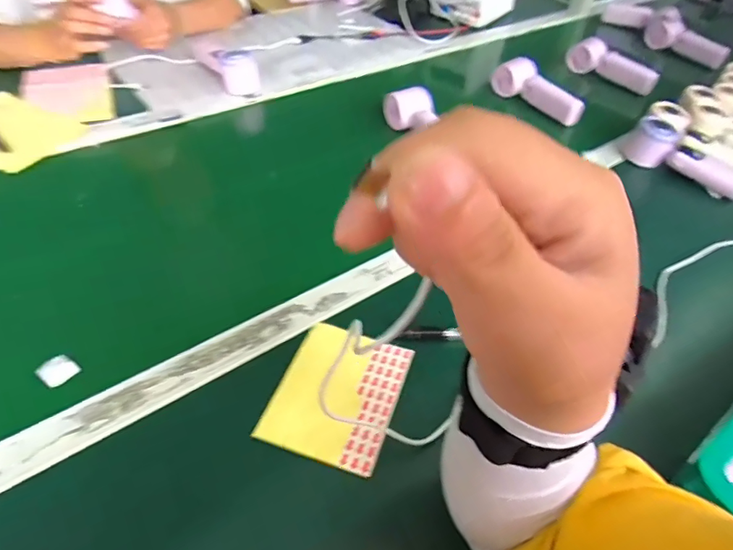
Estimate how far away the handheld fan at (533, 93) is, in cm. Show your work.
Edges: (495, 69), (584, 110)
Real span ~ 17.0 cm
Span in the image = sqrt((584 - 495)**2 + (110 - 69)**2) = 98 px
Focal length ~ 450 px
Depth = focal length * real span / span in the image = 450 * 17.0 / 98 = 78.1 cm
